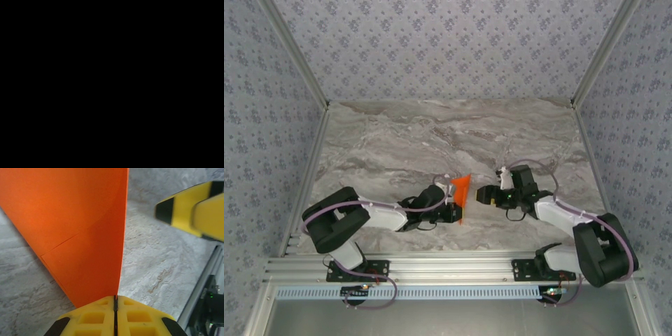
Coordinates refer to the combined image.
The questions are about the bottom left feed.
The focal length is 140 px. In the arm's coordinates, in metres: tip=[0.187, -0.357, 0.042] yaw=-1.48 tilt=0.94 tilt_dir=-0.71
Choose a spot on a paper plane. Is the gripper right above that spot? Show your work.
Paper plane: pixel (77, 220)
Spot straight below the gripper: (95, 299)
Gap right in the image ~ -0.019 m
Gap up in the image ~ 0.060 m
Image right, in the arm's axes = (cos(yaw), sin(yaw)) = (cos(-1.48), sin(-1.48)) = (0.091, -0.996)
Image up, in the arm's axes = (-sin(yaw), cos(yaw)) = (0.996, 0.091)
Move = gap right * image right + gap up * image up = -0.019 * (0.091, -0.996) + 0.060 * (0.996, 0.091) = (0.058, 0.024) m
Goal = tip + move = (0.187, -0.357) + (0.058, 0.024) = (0.245, -0.333) m
Length of the move = sqrt(0.058**2 + 0.024**2) = 0.063 m
Lined up (within 0.02 m)? 0.063 >= 0.02, so no
